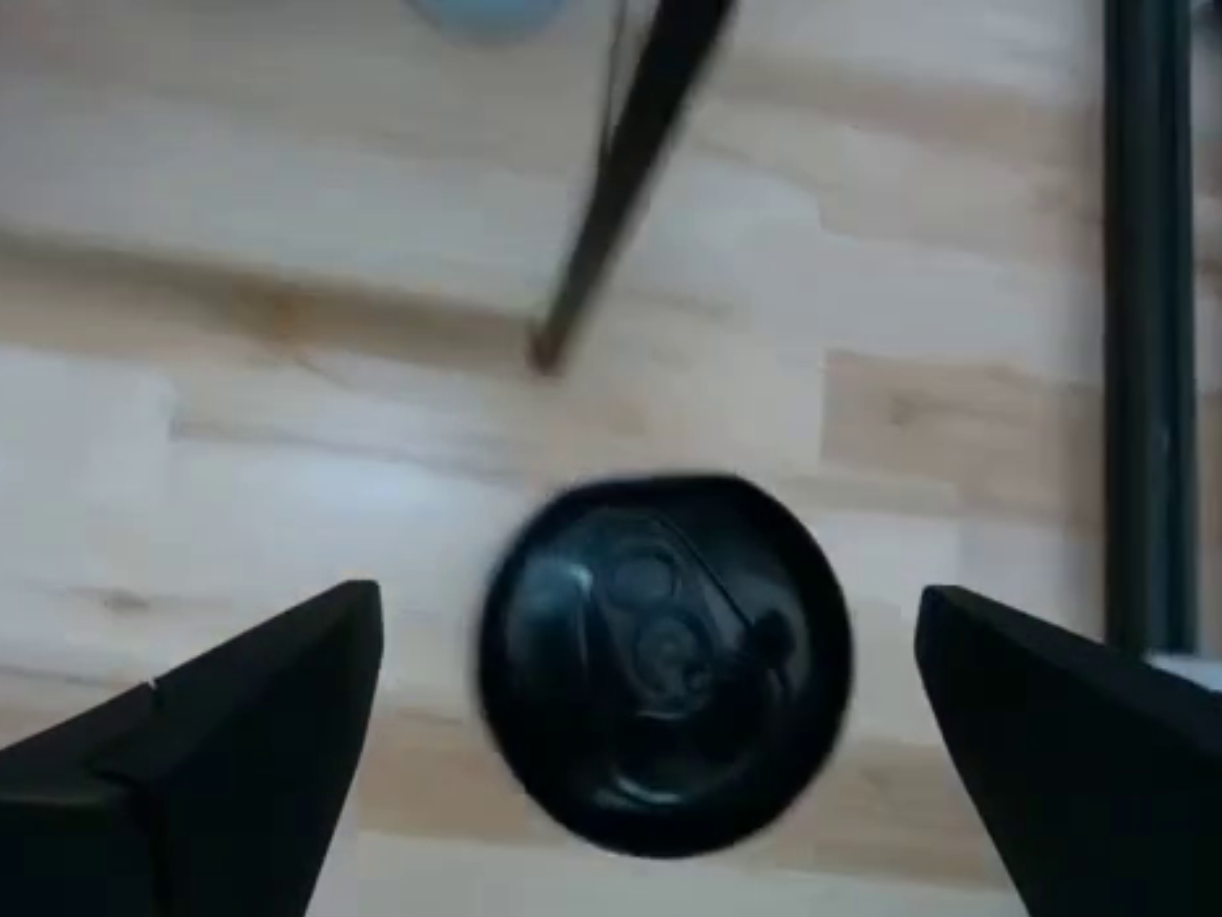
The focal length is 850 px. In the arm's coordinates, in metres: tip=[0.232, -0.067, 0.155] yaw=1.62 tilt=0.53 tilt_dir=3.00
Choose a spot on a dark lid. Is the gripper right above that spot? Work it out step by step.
Dark lid: pixel (667, 625)
Spot straight below the gripper: (646, 619)
Offset right in the picture ≈ 0.003 m
Offset up in the picture ≈ -0.001 m
Picture right, in the arm's axes = (cos(yaw), sin(yaw)) = (cos(1.62), sin(1.62)) = (-0.049, 0.999)
Picture up, in the arm's axes = (-sin(yaw), cos(yaw)) = (-0.999, -0.049)
Move = offset right · picture right + offset up · picture up = 0.003 · (-0.049, 0.999) + (-0.001) · (-0.999, -0.049) = (0.001, 0.003) m
New position = tip + move = (0.232, -0.067) + (0.001, 0.003) = (0.233, -0.064) m
Length of the move = √(0.001² + 0.003²) = 0.003 m
Lined up (within 0.02 m)? 0.003 < 0.02, so yes
